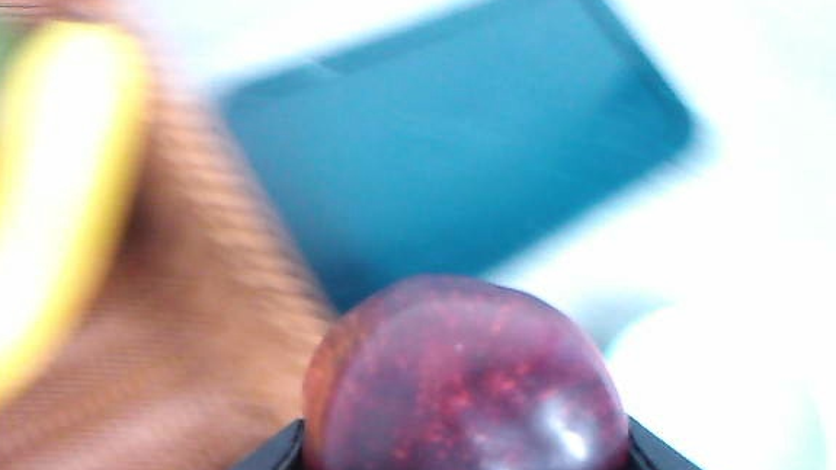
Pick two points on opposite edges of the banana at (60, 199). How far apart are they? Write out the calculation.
Real size ≈ 14.5 cm
Edge pixels: (43, 369), (78, 23)
Size in pixels = sqrt((78 - 43)^2 + (369 - 23)^2) = 348 px
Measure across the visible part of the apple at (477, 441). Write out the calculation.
Real size ≈ 5.1 cm
Edge pixels: (304, 441), (628, 441)
Size in pixels = 628 - 304 = 324 px
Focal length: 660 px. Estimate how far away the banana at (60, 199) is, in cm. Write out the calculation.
Depth = focal length * real size / size in pixels = 660 * 14.5 / 348 = 27.5 cm
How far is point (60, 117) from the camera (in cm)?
26.1
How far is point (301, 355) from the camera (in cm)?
25.6
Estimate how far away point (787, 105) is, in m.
0.444
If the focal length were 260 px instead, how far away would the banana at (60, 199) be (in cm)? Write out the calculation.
Depth = focal length * real size / size in pixels = 260 * 14.5 / 348 = 10.8 cm
